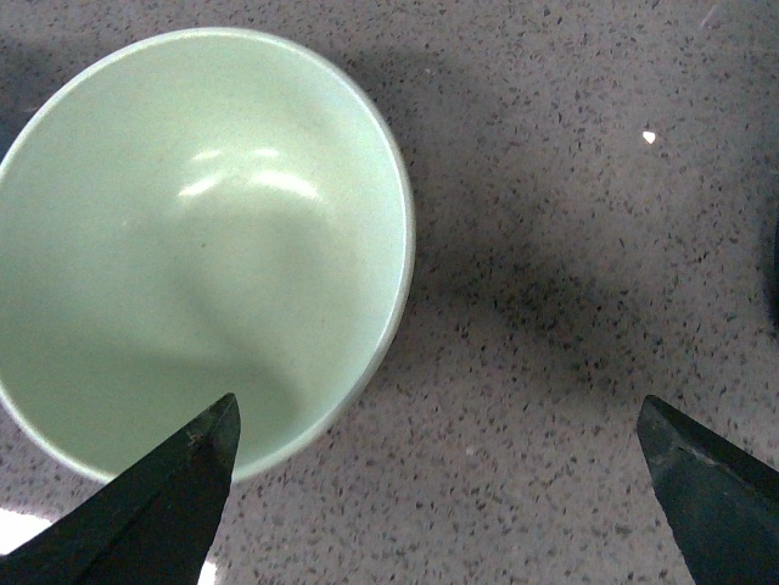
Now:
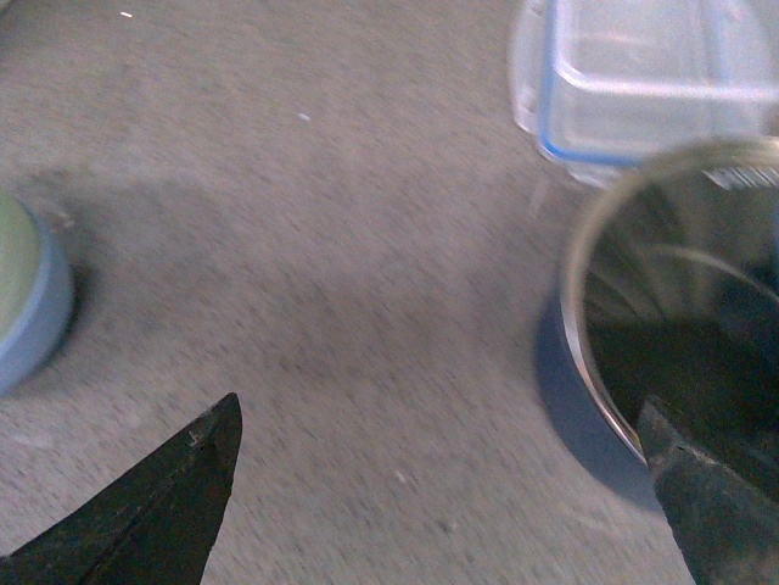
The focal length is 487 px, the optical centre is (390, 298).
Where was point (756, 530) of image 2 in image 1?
on the gripper
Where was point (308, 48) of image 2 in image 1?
out of view
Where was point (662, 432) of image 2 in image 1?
on the gripper
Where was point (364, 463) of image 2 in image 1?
[450, 401]
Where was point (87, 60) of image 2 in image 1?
out of view
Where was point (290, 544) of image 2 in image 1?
[349, 521]
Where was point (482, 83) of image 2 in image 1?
out of view
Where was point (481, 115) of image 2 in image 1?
out of view
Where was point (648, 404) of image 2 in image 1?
on the gripper
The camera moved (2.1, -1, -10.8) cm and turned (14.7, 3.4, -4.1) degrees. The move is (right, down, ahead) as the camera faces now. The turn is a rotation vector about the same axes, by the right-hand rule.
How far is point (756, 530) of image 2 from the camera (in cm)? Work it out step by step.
Same point in image 1: it moves with the camera, so can't triangulate
Depth ≈ 7.2 cm
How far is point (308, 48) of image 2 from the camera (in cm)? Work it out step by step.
Same point in image 1: out of view, so can't triangulate
Depth ≈ 40.9 cm
